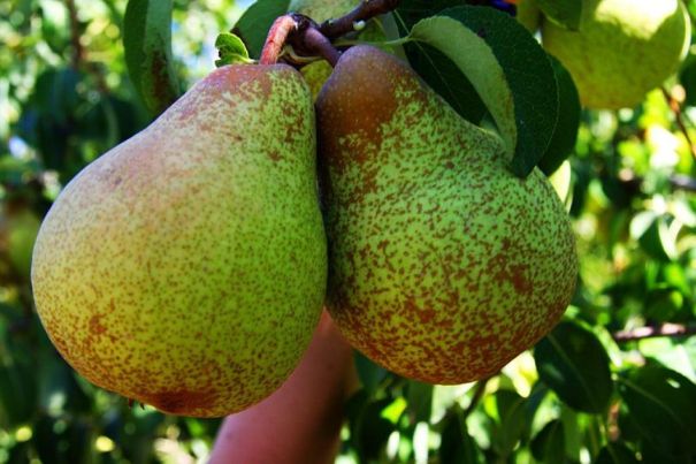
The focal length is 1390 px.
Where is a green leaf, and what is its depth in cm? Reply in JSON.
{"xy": [501, 75], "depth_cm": 39.0}
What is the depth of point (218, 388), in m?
0.372
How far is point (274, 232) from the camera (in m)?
0.374
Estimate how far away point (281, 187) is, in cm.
38.8
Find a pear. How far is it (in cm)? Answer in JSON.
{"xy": [191, 248], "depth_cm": 36.0}
